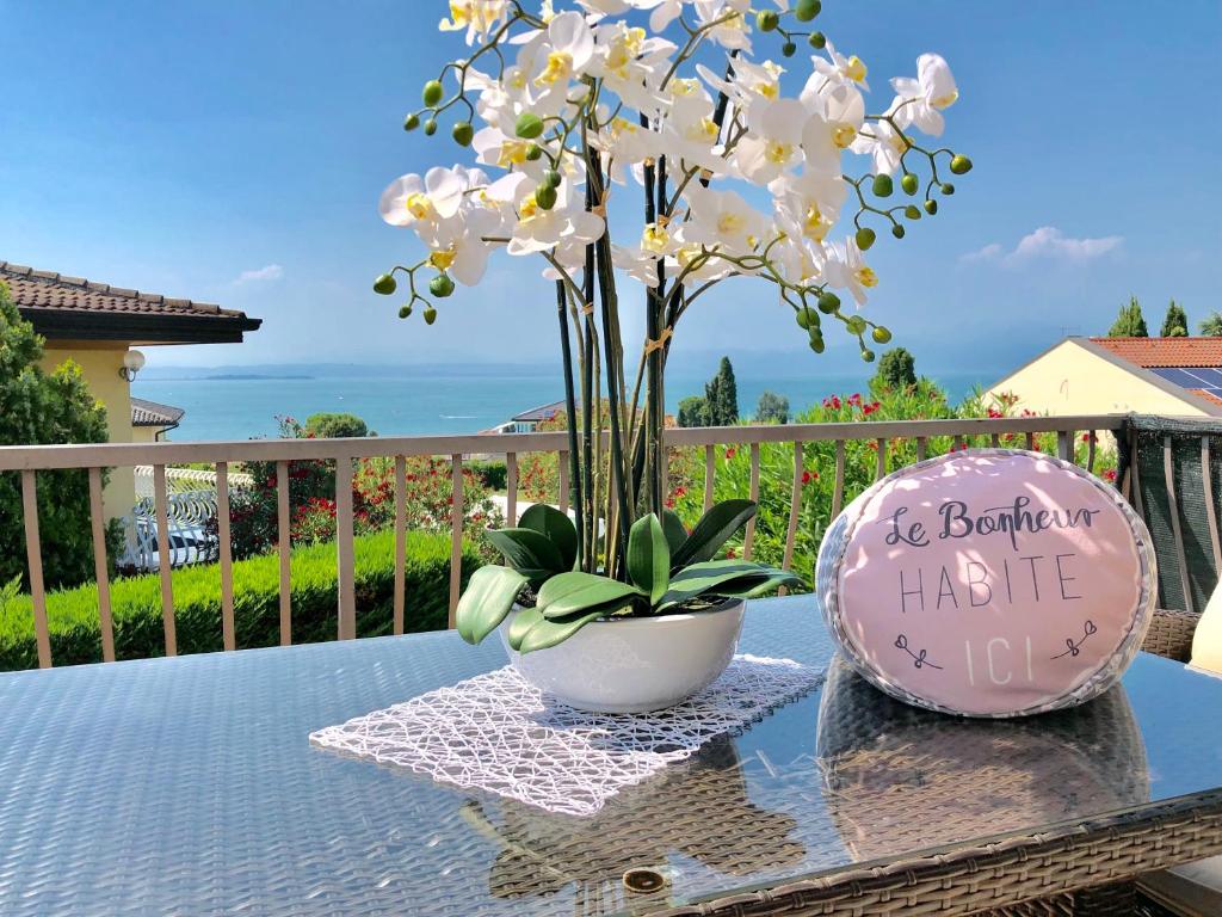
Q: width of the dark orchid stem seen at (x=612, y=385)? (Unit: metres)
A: 0.011 metres.
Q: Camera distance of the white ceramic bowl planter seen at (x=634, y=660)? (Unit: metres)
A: 1.383 metres.
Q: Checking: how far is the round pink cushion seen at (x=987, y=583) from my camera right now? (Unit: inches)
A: 54.1 inches.
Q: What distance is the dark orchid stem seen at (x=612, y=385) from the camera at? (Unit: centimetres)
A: 139.0 centimetres.
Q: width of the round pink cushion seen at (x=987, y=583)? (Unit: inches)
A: 13.6 inches.
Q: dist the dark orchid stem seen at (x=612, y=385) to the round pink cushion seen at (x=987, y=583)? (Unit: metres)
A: 0.429 metres.
